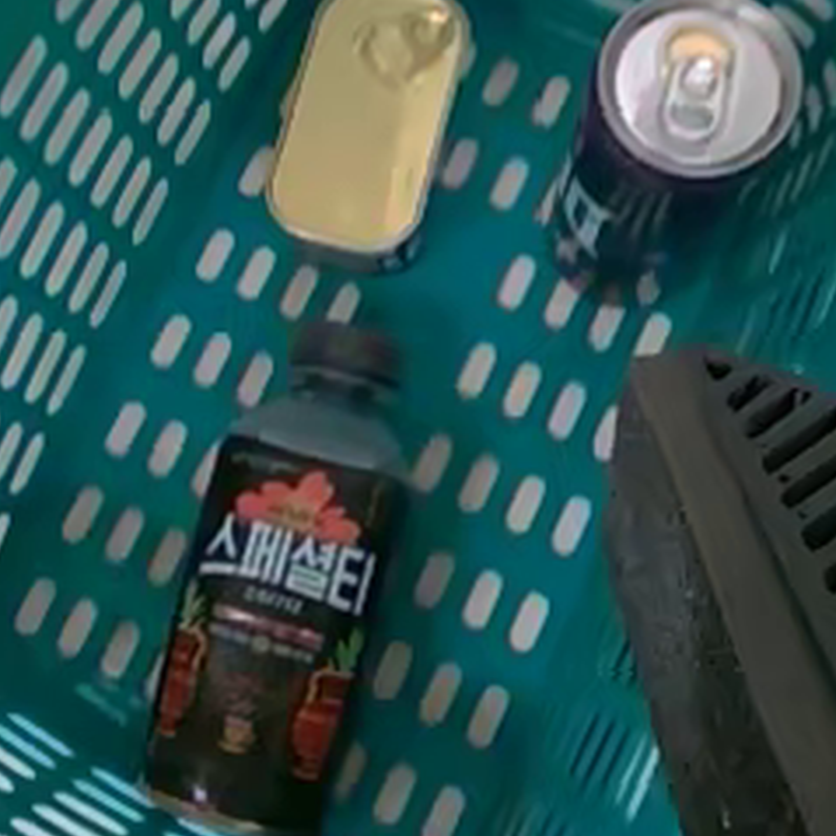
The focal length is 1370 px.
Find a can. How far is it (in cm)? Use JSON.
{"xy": [701, 71], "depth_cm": 37.1}
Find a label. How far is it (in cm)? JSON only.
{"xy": [295, 526], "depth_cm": 42.9}
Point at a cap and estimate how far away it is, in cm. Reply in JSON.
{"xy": [334, 348], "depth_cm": 45.8}
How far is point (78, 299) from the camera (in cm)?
47.6
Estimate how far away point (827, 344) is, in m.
0.335
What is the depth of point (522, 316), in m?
0.511
